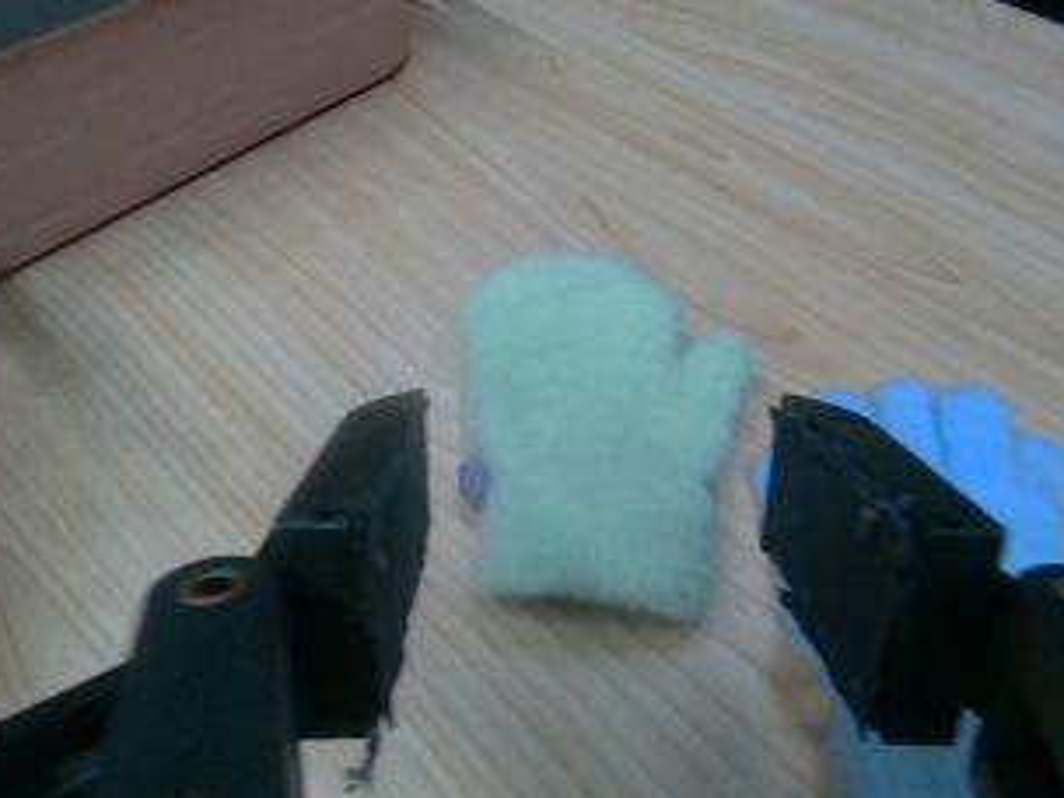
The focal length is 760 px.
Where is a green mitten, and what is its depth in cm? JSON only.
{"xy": [589, 428], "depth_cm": 20.6}
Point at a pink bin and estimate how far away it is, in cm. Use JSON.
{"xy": [103, 106], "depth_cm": 25.7}
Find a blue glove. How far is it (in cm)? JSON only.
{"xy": [981, 442], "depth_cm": 21.4}
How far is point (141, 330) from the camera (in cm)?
25.9
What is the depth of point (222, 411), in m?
0.239
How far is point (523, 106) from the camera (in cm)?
32.7
